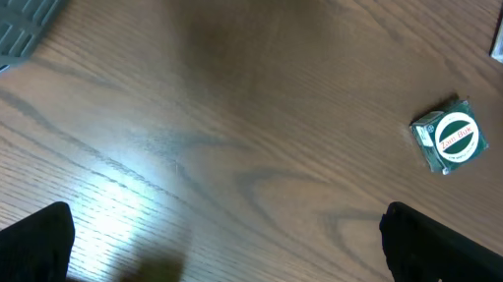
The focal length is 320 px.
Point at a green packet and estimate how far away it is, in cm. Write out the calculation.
Pixel: (446, 131)
Endpoints: (436, 110), (463, 163)
Span in the image = sqrt((463 - 436)**2 + (163 - 110)**2) = 59 px
Real span ~ 6.6 cm
Distance = focal length * real span / span in the image = 320 * 6.6 / 59 = 35.8 cm
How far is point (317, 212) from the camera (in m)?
0.355
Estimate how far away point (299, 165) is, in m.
0.351
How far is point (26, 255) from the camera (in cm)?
7.7
